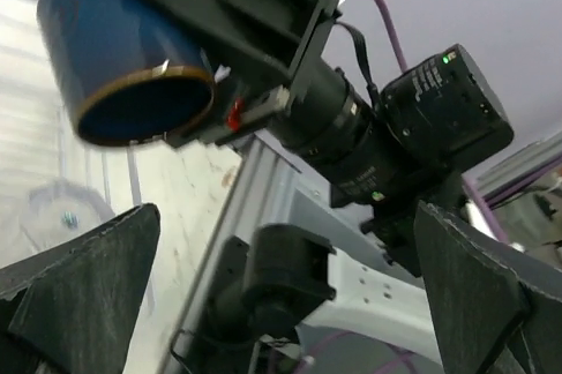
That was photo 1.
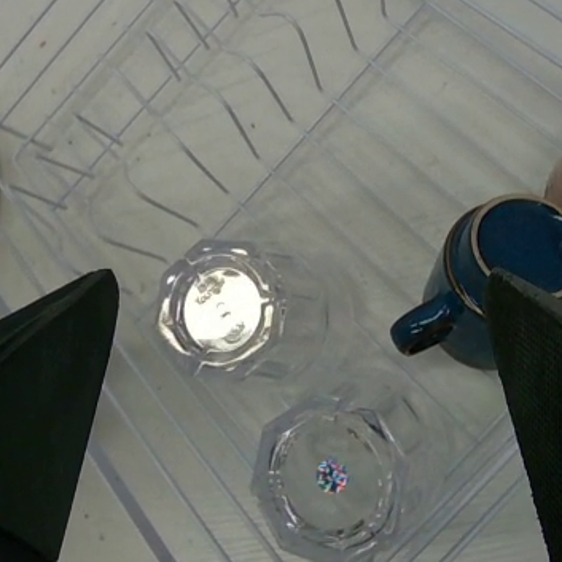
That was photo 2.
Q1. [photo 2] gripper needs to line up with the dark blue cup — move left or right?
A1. right

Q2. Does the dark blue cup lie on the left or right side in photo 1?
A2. left

